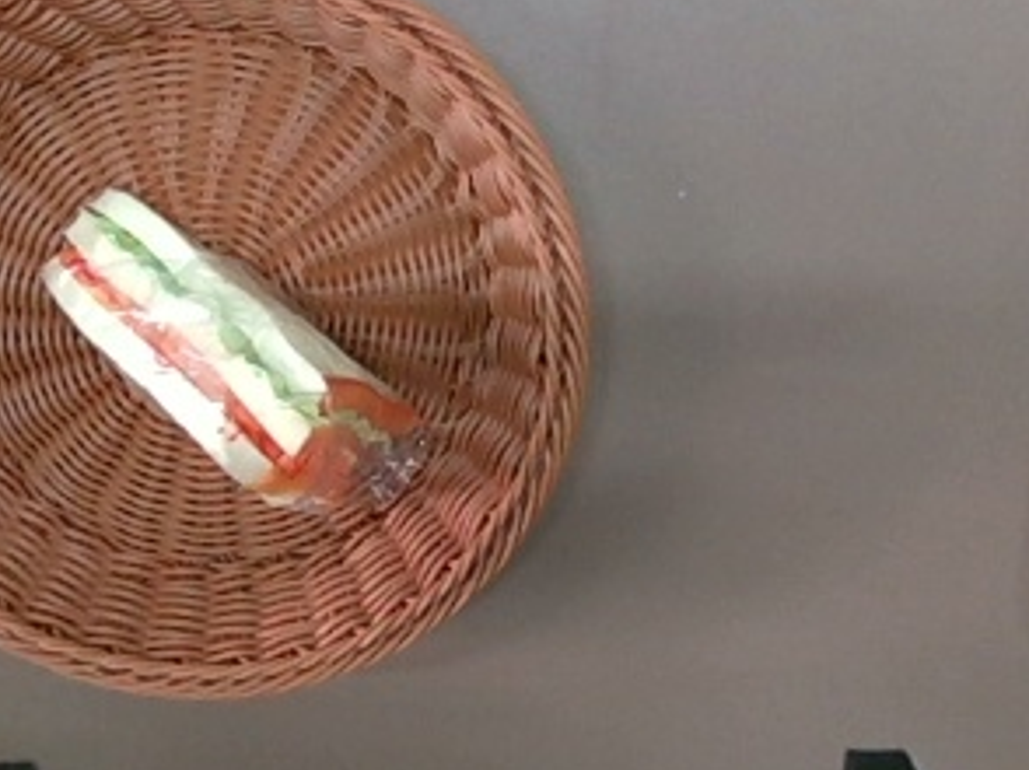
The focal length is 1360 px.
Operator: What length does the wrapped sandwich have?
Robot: ~16.5 centimeters
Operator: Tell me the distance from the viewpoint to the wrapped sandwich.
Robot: ~44.2 centimeters
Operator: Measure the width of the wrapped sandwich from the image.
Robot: ~5.2 centimeters
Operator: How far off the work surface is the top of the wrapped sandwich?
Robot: ~12.3 centimeters
